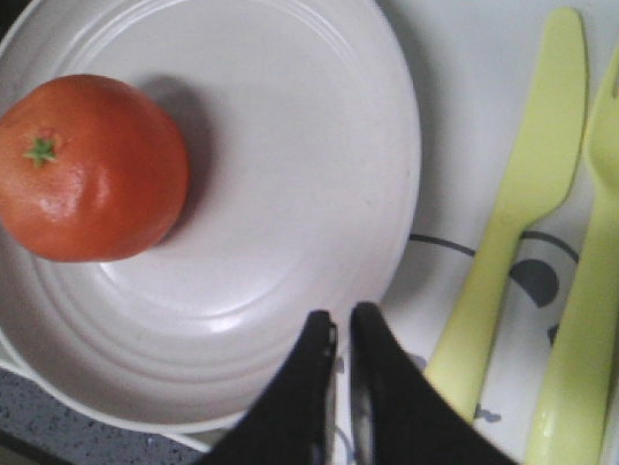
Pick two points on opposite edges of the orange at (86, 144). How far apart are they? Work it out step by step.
Physical size ≈ 6.6 cm
Opposite edges: (86, 75), (86, 261)
Size in pixels = 261 − 75 = 186 px
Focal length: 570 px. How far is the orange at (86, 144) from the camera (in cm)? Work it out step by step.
Depth = focal length × physical size ÷ size in pixels = 570 × 6.6 ÷ 186 = 20.2 cm
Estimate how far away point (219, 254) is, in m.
0.232
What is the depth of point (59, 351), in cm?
22.8
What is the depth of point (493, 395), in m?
0.195
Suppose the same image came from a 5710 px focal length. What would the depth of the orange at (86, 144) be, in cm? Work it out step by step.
Depth = focal length × physical size ÷ size in pixels = 5710 × 6.6 ÷ 186 = 202.6 cm
